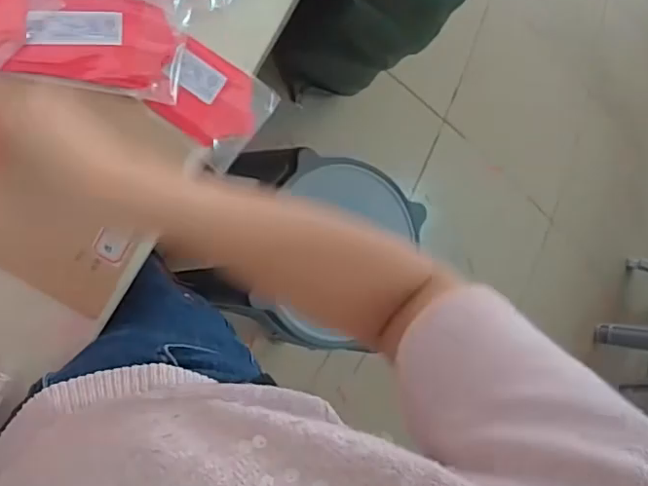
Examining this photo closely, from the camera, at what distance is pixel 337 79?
129.7cm

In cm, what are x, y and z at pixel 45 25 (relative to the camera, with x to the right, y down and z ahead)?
(-22.3, -18.6, 43.8)

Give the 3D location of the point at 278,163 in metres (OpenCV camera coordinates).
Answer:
(-0.071, -0.125, 0.943)

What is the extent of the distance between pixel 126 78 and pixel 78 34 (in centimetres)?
5.7

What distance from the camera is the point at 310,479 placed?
0.745 ft

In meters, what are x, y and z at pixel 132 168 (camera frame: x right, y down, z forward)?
(-0.106, -0.042, 0.320)

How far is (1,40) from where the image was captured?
1.377ft

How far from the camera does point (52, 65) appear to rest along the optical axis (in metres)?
0.44

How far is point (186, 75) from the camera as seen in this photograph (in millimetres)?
490

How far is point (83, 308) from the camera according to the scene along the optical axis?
0.46 meters

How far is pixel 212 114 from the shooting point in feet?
1.67

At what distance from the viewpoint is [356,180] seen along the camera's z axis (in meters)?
0.95

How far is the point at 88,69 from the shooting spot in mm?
452

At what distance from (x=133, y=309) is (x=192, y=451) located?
340 millimetres
